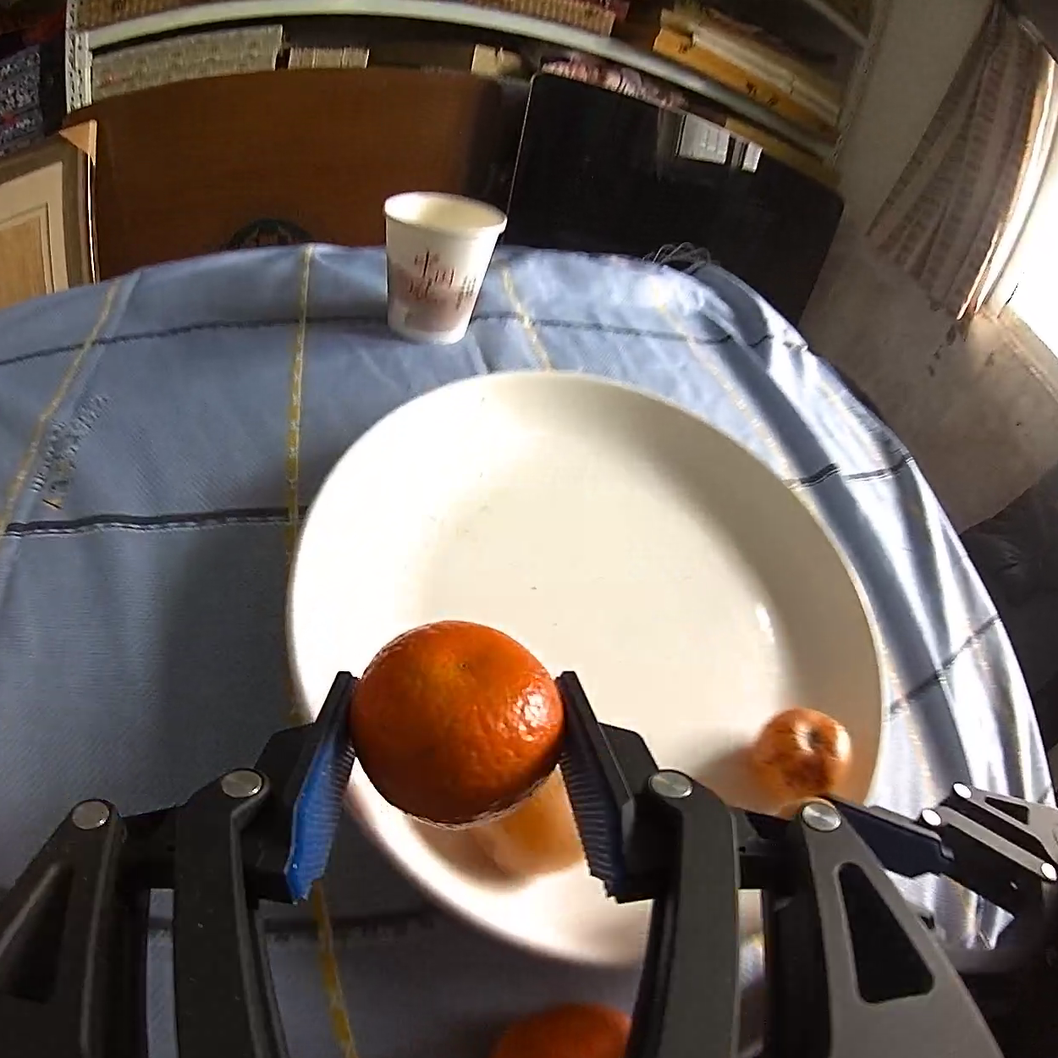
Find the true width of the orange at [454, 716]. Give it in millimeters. About 42 mm across.
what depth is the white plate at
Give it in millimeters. Its depth is about 237 mm.
